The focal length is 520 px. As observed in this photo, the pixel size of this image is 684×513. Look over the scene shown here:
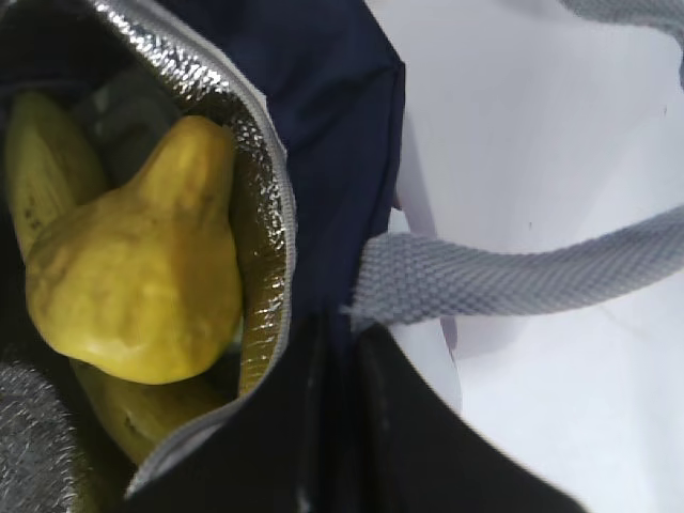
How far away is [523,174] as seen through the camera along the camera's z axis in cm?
23.0

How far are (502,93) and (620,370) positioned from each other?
13.3cm

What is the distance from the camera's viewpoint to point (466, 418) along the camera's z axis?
0.27 metres

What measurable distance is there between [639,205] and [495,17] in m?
0.10

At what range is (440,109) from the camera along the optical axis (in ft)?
0.77

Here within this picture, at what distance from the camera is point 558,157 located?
0.22 metres

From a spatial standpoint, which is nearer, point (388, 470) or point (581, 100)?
point (388, 470)

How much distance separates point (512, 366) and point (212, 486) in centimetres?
21.8

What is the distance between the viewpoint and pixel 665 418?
234 millimetres

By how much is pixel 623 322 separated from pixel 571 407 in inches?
1.92

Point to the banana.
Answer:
[37,160]

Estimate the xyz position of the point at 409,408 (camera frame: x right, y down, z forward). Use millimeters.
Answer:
(10, 26, 80)

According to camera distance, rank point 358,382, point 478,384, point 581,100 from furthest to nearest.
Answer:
point 478,384
point 581,100
point 358,382

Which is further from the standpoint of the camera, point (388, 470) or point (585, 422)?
point (585, 422)

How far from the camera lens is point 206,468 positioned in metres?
0.06

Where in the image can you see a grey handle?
(534, 278)

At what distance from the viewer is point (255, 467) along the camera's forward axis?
0.07 m

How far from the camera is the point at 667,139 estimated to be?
20.7 cm

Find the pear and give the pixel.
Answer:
[140, 278]

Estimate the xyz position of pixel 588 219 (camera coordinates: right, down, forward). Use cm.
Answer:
(10.4, -0.7, 22.5)
